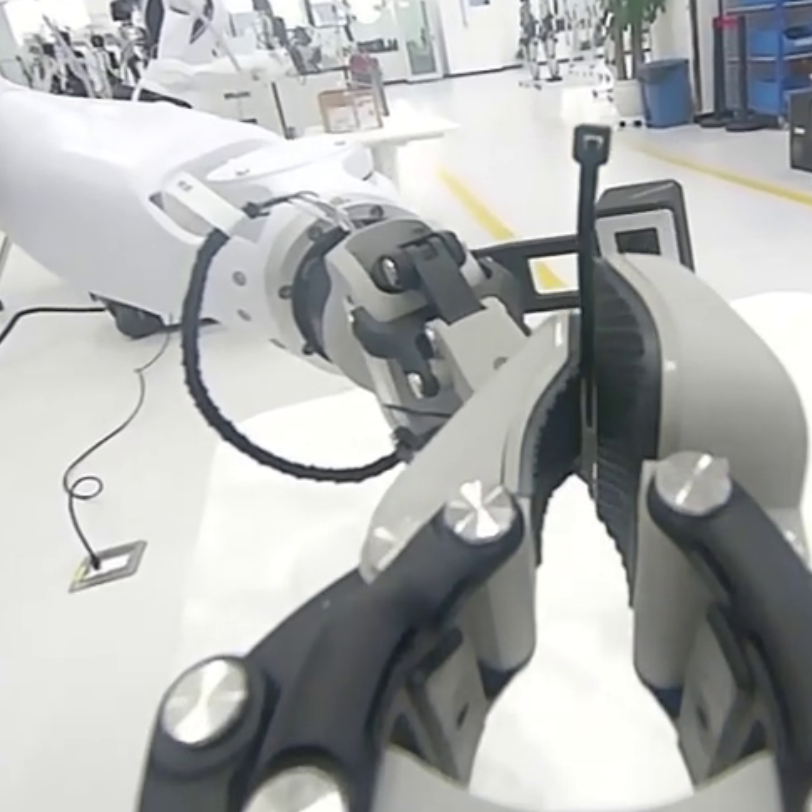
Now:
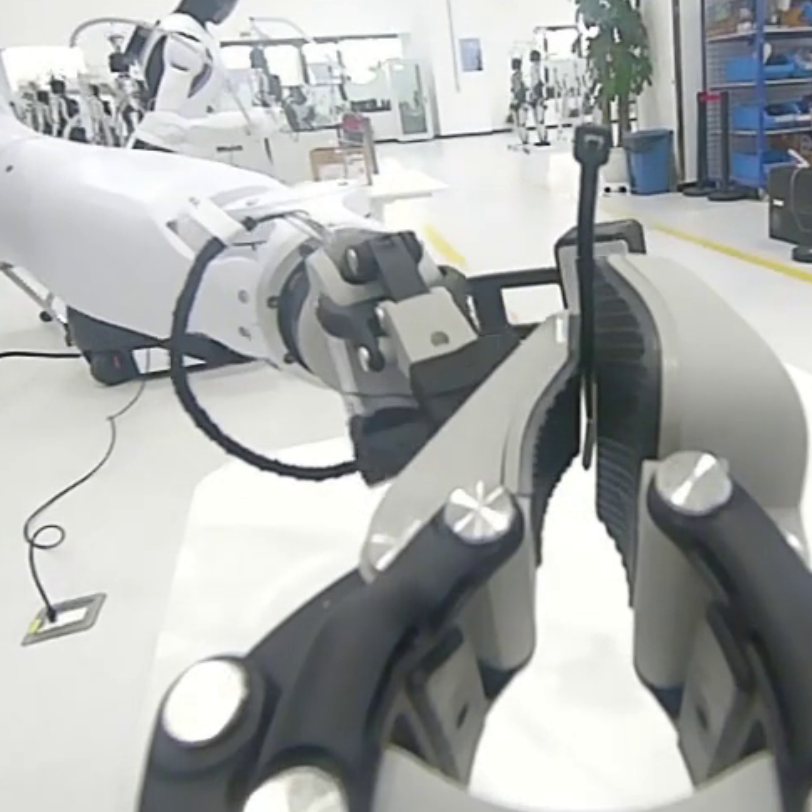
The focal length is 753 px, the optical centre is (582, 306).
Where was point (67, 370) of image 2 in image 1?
[95, 325]
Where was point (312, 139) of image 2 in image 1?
[319, 82]
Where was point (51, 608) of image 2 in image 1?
[94, 556]
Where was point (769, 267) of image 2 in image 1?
[790, 198]
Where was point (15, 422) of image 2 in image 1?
[47, 377]
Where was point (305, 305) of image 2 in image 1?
moved
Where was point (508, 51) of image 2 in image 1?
out of view
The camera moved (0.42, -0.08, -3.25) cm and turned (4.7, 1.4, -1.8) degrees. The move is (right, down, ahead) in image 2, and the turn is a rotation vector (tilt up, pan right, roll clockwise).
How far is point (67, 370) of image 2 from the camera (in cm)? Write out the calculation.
In image 1: (95, 325)
Lens distortion: small
Corrected for the turn = (95, 325) rotated by (-4.7, -1.4, 1.8) degrees = (65, 372)
Disparity in x = 65 - 67 = -2 px, too small to triangulate
Estimated depth ≈ 290.3 cm
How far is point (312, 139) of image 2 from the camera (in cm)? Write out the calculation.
In image 1: (319, 82)
Lens distortion: small
Corrected for the turn = (319, 82) rotated by (-4.7, -1.4, 1.8) degrees = (310, 138)
Disparity in x = 310 - 312 = -2 px, too small to triangulate
Estimated depth ≈ 318.2 cm
